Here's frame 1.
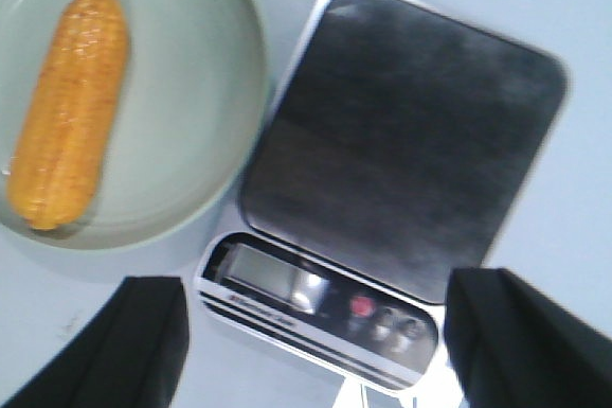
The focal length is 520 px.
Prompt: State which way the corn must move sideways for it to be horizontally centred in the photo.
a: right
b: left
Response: a

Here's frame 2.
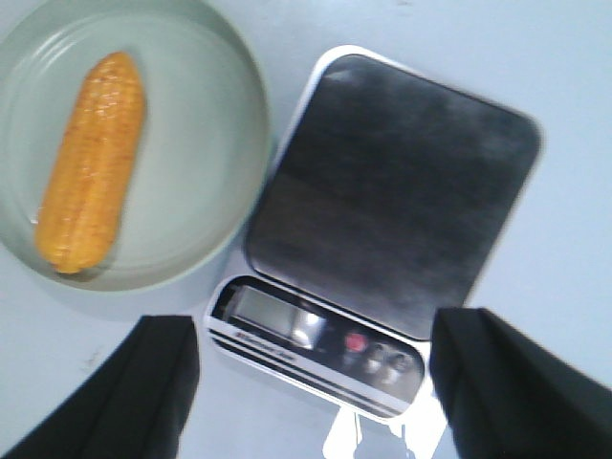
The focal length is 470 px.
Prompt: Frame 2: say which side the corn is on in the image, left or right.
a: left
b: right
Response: a

